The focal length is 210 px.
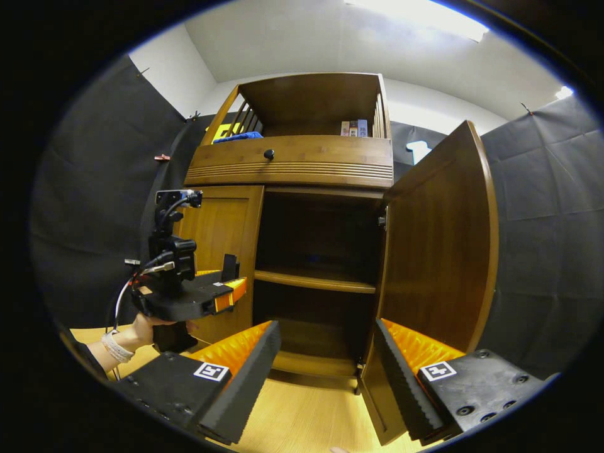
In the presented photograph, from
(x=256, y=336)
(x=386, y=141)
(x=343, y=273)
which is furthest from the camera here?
(x=343, y=273)

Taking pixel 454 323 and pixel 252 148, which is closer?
pixel 454 323

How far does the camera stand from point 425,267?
20.2 cm

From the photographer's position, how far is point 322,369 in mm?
412

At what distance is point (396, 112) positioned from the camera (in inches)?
44.49

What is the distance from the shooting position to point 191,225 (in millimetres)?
485

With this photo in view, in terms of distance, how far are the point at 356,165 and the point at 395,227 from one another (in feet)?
0.616

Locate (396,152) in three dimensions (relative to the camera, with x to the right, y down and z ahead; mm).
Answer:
(528, -488, 992)

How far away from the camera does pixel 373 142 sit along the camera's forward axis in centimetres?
42.4

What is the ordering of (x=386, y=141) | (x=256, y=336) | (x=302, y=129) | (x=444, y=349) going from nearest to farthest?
(x=444, y=349) → (x=256, y=336) → (x=386, y=141) → (x=302, y=129)

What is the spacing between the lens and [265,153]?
0.456 m

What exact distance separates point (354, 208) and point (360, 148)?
218 millimetres

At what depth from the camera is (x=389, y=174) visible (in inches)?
15.61

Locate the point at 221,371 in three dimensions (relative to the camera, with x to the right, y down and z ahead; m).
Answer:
(-0.040, 0.074, 0.064)

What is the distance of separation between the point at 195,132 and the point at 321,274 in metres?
1.315

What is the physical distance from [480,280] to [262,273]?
438mm

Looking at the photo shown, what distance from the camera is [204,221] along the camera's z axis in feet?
1.574

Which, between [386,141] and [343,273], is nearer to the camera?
[386,141]

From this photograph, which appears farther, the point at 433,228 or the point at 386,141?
the point at 386,141

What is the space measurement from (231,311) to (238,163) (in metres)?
0.417

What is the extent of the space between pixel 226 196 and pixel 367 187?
1.108 ft

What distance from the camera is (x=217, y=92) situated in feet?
5.725

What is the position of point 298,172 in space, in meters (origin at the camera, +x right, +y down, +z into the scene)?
(-0.010, -0.141, 0.446)
